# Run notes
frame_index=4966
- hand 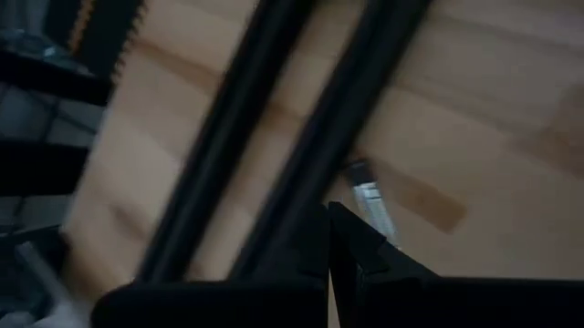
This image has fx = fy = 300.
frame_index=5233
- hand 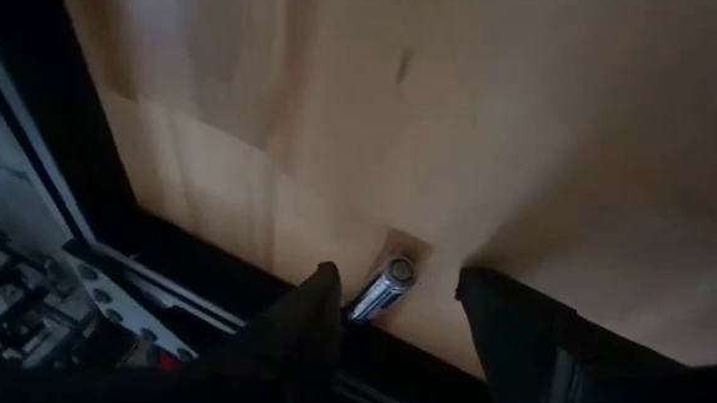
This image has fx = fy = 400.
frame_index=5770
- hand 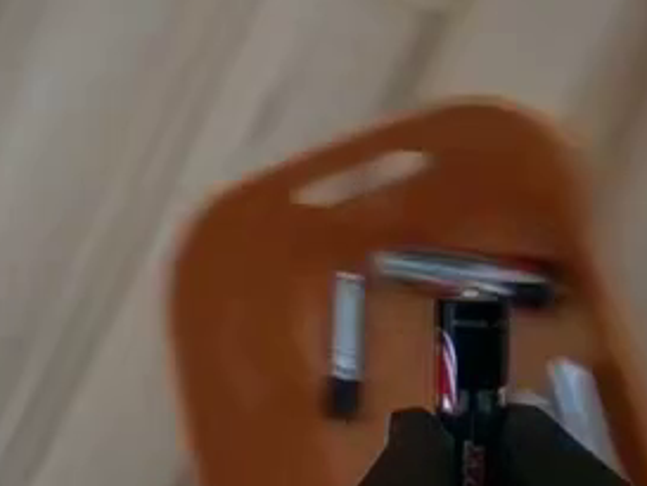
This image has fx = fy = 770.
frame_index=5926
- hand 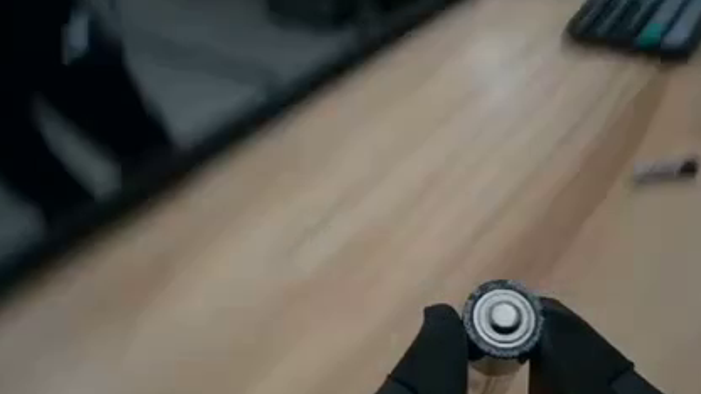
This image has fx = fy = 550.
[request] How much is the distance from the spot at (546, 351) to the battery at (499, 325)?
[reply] 0.4 in
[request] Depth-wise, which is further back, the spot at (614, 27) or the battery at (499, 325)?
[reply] the spot at (614, 27)
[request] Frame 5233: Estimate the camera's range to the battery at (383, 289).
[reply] 4.4 in
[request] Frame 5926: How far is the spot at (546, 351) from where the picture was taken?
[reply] 3.1 in
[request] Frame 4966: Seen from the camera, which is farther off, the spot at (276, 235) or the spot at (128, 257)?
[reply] the spot at (128, 257)
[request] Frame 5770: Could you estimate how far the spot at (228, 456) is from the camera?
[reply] 7.4 in
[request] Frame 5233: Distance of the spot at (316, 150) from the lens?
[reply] 3.6 in
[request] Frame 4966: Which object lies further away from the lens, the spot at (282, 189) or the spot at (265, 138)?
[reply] the spot at (265, 138)
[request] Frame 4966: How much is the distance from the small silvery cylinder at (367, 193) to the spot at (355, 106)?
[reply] 1.5 in
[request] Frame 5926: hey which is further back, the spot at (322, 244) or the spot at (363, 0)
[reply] the spot at (363, 0)
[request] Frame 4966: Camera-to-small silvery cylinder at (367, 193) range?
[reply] 5.2 in
